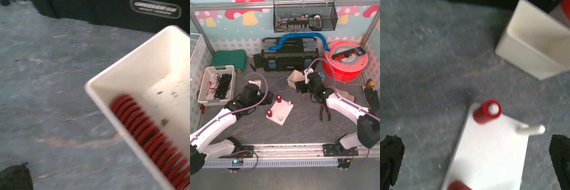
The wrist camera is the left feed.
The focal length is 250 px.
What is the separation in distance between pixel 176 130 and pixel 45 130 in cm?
15.0

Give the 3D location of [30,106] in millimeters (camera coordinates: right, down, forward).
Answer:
(-79, 14, 327)

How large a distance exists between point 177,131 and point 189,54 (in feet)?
0.27

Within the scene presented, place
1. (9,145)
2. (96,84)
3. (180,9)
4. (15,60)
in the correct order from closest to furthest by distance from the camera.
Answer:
1. (96,84)
2. (180,9)
3. (9,145)
4. (15,60)

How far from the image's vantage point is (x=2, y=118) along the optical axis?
1.082 feet

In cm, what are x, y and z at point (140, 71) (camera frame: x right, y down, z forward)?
(4.8, -2.5, 26.0)

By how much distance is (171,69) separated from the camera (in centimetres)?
28.8

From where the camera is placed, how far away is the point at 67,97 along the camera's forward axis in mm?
319

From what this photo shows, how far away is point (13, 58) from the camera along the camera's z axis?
375mm

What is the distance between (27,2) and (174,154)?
1.127 feet

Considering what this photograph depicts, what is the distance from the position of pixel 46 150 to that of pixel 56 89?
0.08m

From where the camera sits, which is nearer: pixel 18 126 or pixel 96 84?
pixel 96 84

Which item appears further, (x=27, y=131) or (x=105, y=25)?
(x=105, y=25)

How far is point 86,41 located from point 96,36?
0.02 meters

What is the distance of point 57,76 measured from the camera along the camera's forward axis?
1.110 ft

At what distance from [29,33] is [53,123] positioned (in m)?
0.16

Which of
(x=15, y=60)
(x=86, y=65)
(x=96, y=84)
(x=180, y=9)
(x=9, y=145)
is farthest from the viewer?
(x=15, y=60)

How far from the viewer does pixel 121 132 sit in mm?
207

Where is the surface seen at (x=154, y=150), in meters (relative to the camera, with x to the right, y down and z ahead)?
(0.055, 0.051, 0.225)

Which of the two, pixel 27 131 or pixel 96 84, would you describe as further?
pixel 27 131

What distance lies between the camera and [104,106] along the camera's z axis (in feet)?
0.72

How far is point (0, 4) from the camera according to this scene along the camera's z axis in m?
0.44

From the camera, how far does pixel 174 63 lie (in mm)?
280
